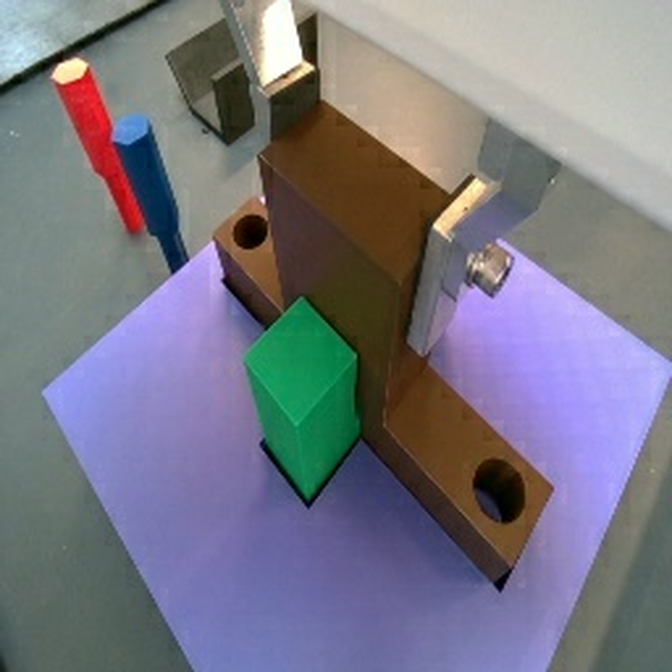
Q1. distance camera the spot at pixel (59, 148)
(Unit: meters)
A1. 0.387 m.

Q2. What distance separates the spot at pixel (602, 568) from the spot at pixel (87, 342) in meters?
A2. 0.335 m.

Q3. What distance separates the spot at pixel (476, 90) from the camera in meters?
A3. 0.067 m.

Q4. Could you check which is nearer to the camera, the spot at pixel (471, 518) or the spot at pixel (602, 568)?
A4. The spot at pixel (471, 518).

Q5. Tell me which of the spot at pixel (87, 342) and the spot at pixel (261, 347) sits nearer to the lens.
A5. The spot at pixel (261, 347).

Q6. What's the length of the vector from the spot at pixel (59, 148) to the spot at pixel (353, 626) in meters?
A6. 0.413 m.

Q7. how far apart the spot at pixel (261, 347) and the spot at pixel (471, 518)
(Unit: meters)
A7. 0.097 m.

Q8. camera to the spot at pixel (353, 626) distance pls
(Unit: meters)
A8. 0.160 m.

